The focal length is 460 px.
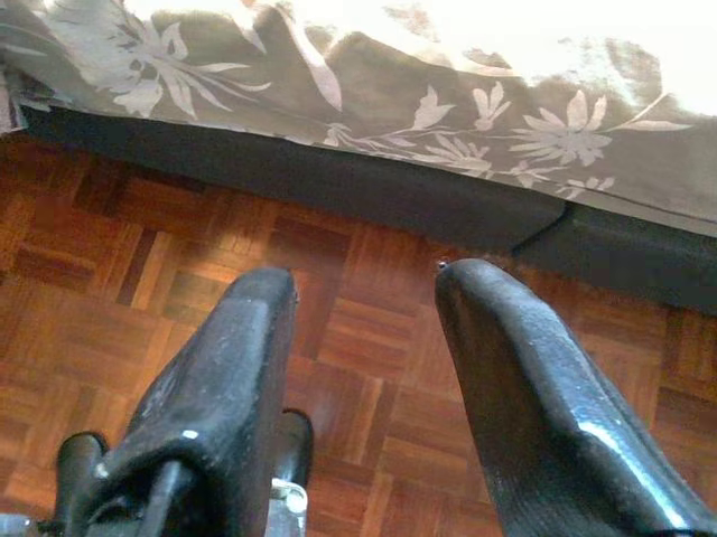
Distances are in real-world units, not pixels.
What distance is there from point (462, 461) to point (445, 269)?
26.02 inches

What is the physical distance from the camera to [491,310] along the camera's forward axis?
0.076 m

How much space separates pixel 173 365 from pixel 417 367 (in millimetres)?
662

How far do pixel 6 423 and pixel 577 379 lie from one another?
840 mm

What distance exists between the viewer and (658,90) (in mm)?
342

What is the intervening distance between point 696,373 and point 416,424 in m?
0.458

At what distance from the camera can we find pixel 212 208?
0.735 m

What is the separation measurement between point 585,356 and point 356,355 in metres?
0.651

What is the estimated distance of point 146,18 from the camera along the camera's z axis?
35.7cm

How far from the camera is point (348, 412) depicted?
685mm

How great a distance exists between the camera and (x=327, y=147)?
19.36 inches

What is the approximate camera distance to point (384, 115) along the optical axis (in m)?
0.414

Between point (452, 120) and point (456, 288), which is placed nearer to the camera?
point (456, 288)

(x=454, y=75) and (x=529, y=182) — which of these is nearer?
(x=454, y=75)

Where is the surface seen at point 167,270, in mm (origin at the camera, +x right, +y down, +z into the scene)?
(-301, 9, 715)

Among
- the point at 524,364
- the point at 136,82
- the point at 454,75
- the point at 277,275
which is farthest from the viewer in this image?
the point at 136,82

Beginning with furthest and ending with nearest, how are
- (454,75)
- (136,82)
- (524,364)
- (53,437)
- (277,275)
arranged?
1. (53,437)
2. (136,82)
3. (454,75)
4. (277,275)
5. (524,364)

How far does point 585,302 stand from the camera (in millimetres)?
731

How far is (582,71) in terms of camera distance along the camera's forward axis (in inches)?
13.48

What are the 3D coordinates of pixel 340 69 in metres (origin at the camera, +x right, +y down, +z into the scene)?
(-0.013, -0.161, 0.370)

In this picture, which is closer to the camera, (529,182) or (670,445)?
(529,182)

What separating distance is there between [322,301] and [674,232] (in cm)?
48.1

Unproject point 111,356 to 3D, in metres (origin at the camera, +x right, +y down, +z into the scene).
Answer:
(-0.373, 0.141, 0.683)
